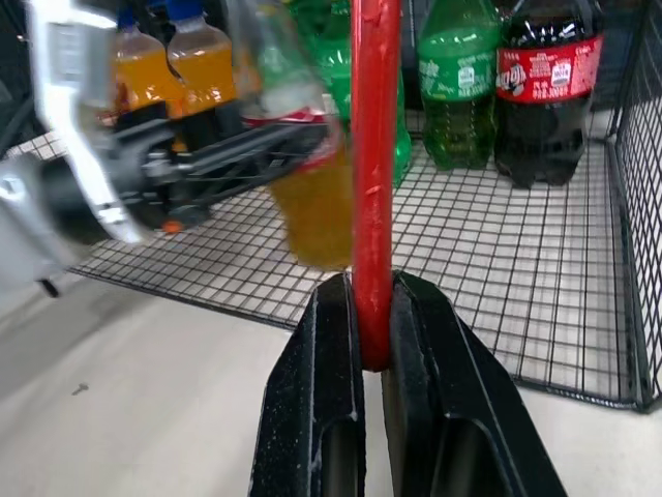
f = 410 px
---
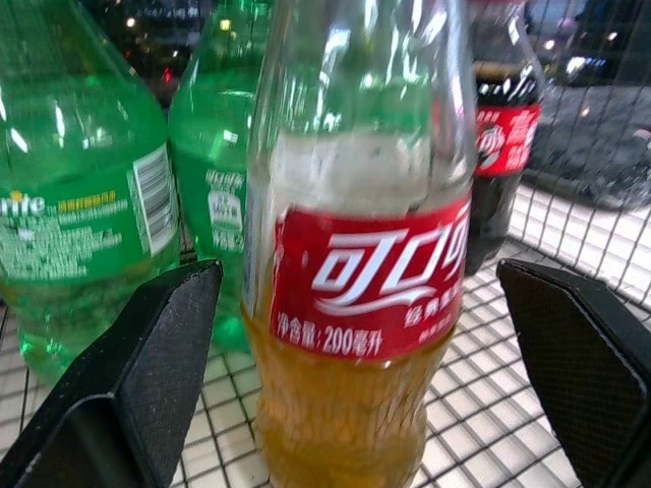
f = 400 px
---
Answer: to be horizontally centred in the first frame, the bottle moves left.
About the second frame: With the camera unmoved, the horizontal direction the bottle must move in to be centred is right.
